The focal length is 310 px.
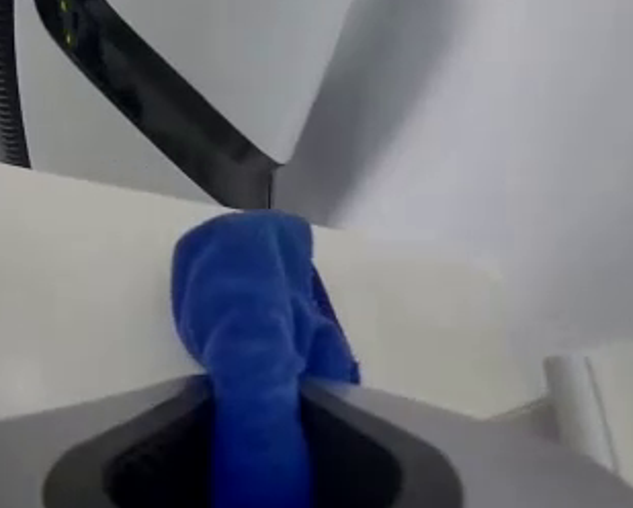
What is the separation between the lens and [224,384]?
0.096 m

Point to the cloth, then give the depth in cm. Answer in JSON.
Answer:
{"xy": [257, 306], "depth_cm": 10.6}

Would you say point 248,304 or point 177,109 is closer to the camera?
point 248,304

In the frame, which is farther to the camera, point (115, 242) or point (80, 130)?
point (80, 130)

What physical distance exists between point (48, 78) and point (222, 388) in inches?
11.03

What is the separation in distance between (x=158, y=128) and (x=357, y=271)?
8.82 inches

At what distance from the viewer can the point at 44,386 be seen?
0.279ft

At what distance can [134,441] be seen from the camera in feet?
0.195

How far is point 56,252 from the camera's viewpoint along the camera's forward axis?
113 mm

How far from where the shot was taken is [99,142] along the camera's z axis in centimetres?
23.6

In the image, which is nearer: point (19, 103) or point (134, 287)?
point (134, 287)

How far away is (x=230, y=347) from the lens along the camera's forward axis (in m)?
0.099

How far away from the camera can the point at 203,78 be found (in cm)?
24.1

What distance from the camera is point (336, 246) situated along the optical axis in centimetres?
21.0

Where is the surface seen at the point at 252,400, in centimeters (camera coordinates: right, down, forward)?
(-1.9, 4.8, 9.6)

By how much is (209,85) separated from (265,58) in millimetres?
59

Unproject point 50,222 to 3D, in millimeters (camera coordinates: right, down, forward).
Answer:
(-131, -14, 118)

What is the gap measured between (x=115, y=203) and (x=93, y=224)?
0.73 inches
